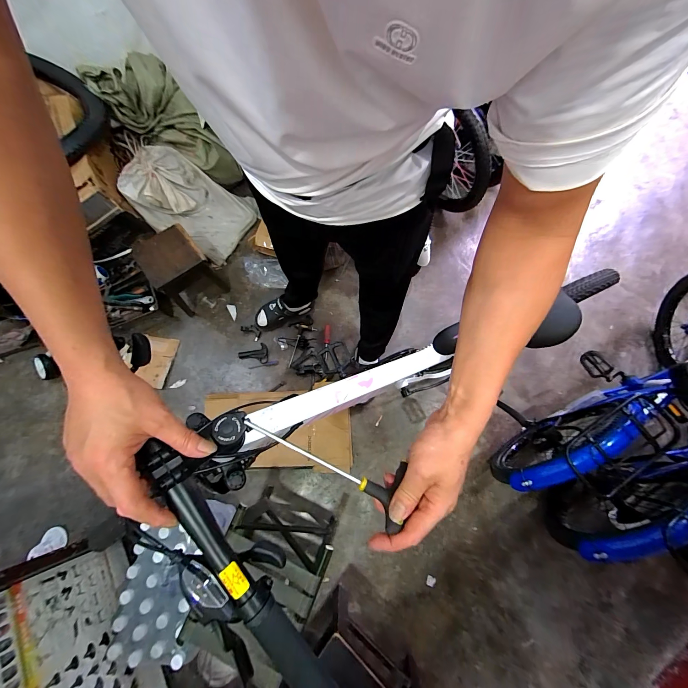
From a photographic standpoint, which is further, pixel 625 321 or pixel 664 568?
pixel 625 321

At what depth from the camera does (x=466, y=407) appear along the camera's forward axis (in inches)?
12.39

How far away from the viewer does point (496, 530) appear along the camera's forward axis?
1035 mm

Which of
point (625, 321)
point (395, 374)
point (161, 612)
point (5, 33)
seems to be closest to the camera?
point (5, 33)

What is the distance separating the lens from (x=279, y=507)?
111.0cm

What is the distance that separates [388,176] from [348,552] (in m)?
1.175

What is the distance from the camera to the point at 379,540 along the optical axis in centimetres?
30.6

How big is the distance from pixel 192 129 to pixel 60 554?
166.3cm

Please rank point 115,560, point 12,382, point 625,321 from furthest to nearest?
point 625,321 → point 12,382 → point 115,560

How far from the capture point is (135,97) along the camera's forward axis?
4.268 feet

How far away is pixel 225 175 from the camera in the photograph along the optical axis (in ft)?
4.886

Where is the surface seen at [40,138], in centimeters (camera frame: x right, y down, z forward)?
(-22.9, -15.5, 22.0)

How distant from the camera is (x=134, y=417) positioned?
26.8 centimetres

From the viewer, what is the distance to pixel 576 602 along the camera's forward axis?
3.359ft

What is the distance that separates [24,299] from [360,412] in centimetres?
107.5

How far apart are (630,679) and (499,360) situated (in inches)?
56.56

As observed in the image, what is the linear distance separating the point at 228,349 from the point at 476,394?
1.201 m

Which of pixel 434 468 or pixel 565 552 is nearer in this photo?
pixel 434 468

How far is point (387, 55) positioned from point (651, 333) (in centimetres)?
178.1

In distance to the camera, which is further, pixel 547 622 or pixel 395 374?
pixel 547 622

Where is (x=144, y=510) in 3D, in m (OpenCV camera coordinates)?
(-0.182, 0.151, 0.265)

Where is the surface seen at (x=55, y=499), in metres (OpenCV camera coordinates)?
(-1.097, 0.593, 1.109)

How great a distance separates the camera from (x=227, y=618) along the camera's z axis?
28.1cm
